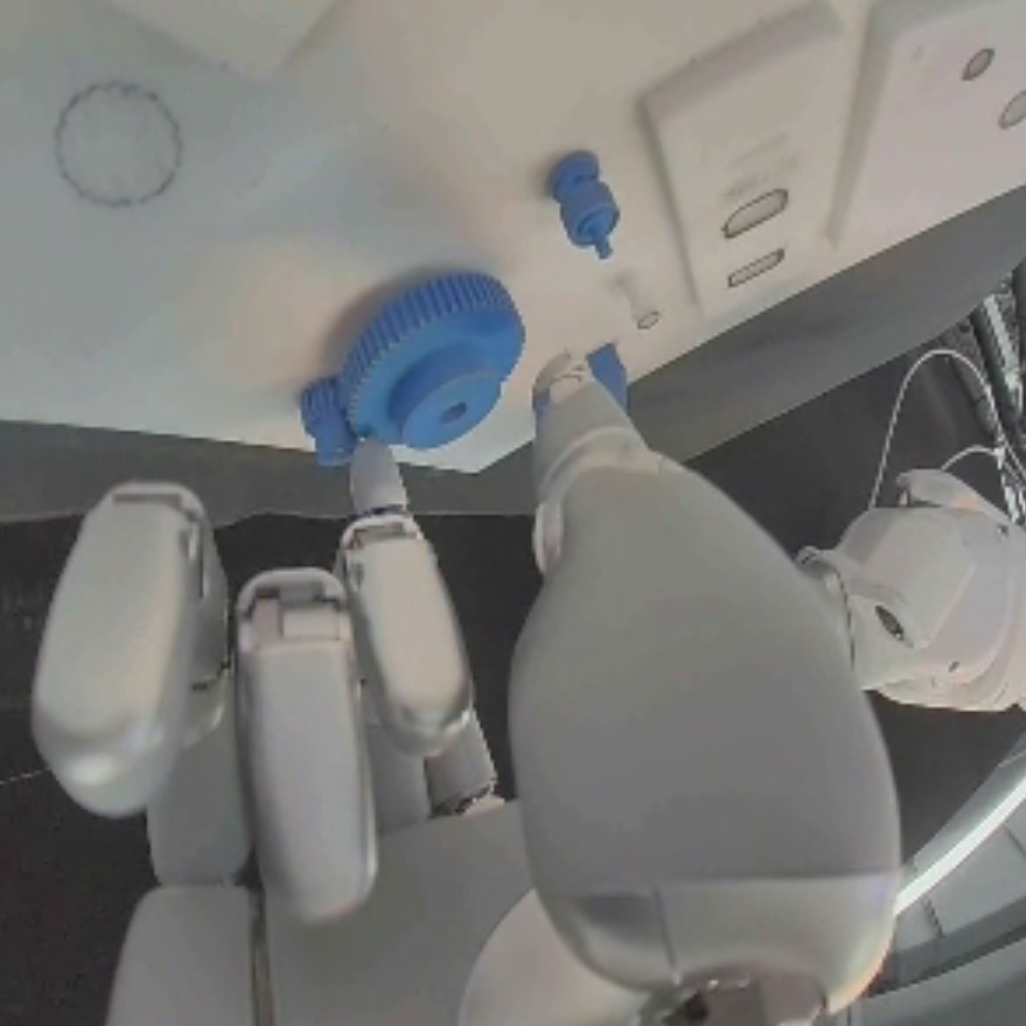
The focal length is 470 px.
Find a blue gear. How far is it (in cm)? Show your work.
Location: (435, 358)
Edge pixels: (345, 407), (520, 320)
Size in pixels = sqrt((520 - 345)^2 + (407 - 320)^2) = 195 px
Real size ≈ 5.8 cm
Distance from the camera = focal length * real size / size in pixels = 470 * 5.8 / 195 = 14.0 cm
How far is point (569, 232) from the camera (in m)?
0.108
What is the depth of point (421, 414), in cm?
14.4
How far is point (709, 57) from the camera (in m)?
0.081
